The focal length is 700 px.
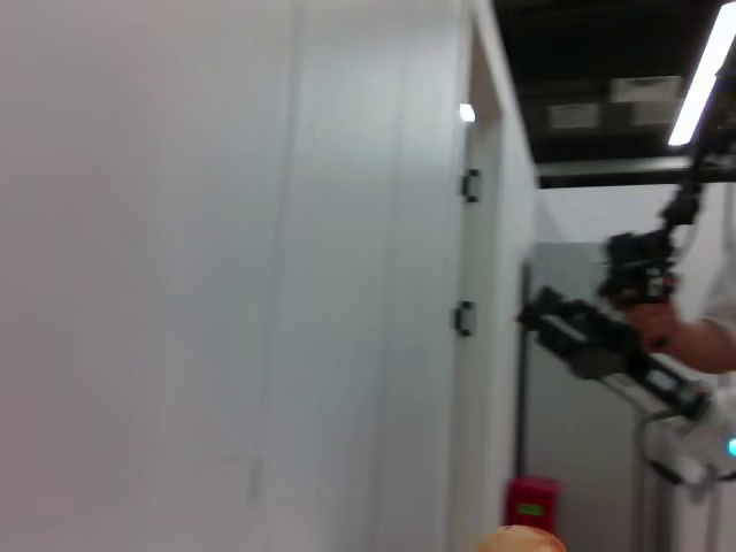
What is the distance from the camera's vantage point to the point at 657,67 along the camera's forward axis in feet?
6.642

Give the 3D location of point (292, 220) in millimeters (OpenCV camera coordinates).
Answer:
(-45, -39, 465)

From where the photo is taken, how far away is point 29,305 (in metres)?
0.267

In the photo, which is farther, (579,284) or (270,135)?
(579,284)

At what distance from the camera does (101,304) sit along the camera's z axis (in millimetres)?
302

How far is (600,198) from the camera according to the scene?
167.6 cm

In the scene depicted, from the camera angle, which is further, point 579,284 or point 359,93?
point 579,284

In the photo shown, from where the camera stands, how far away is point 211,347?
38.1 cm

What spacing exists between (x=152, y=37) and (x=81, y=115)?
0.203ft

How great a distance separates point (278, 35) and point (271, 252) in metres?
0.134

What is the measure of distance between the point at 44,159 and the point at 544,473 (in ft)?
4.511

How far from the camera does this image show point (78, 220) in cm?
28.7

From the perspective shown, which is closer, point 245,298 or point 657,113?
point 245,298

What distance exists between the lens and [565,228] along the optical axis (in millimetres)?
1660

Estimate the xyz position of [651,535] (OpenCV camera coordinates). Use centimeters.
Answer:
(57.6, 50.8, 140.1)

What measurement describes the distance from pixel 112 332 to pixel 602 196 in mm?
1547

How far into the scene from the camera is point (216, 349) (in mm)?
386

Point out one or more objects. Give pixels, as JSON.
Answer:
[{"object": "pastry", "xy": [519, 537]}]
